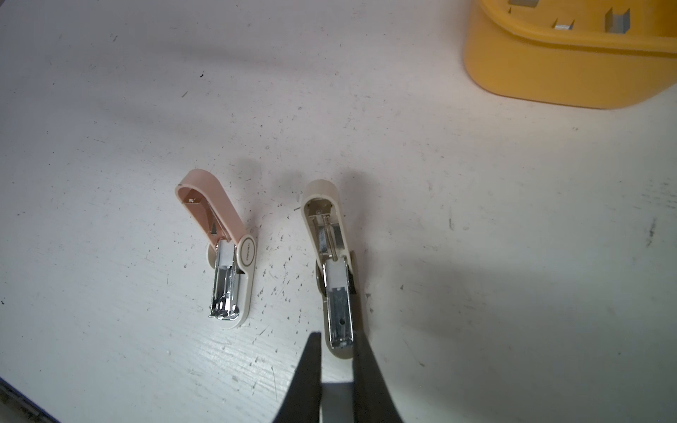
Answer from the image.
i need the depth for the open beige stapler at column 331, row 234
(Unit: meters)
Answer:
0.148 m
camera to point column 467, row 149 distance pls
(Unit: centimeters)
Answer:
19.5 cm
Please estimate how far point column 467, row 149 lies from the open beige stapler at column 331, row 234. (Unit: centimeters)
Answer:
13.4 cm
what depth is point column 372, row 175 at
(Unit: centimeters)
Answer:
20.2 cm
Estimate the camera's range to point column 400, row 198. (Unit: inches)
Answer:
7.6 in
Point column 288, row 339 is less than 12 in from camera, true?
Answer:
yes
